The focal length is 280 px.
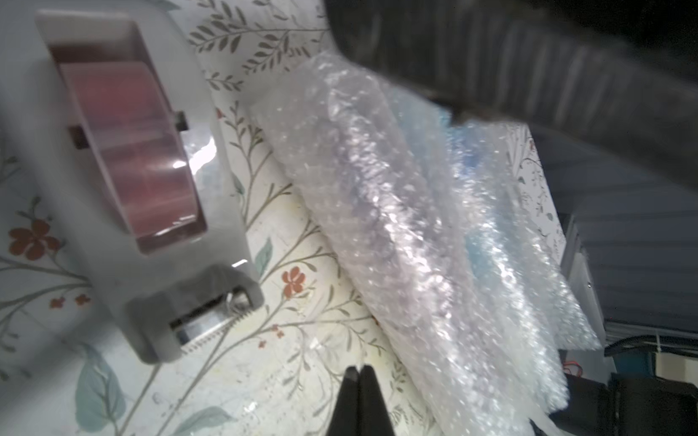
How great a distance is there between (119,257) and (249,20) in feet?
0.448

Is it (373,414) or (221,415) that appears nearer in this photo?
(373,414)

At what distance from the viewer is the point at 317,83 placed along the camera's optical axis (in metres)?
0.118

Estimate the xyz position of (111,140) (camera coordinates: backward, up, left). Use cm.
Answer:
(-8.1, 2.0, 6.6)

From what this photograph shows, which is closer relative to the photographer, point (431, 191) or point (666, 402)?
point (431, 191)

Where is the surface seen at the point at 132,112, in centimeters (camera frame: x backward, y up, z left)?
(-8.4, 2.8, 6.2)

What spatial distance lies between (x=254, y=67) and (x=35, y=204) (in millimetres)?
110

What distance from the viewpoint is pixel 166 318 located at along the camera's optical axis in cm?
9.7

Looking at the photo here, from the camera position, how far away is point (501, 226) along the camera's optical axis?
0.193m

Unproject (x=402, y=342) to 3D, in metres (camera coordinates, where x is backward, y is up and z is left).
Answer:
(-0.172, -0.072, -0.033)

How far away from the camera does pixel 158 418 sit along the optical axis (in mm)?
124

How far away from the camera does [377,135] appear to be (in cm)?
12.6

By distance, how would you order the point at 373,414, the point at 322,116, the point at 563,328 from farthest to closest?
the point at 563,328 → the point at 322,116 → the point at 373,414

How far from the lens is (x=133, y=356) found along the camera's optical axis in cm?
12.1

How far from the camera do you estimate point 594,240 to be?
0.522 meters

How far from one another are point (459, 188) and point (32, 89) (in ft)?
0.571

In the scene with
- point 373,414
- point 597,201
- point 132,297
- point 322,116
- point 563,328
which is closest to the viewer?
point 373,414

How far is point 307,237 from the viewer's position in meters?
0.174

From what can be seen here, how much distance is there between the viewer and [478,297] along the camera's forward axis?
17.4 cm

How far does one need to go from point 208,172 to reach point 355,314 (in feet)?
0.428

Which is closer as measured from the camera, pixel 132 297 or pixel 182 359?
pixel 132 297

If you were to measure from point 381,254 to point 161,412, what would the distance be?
118mm

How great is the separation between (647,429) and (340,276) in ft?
1.120
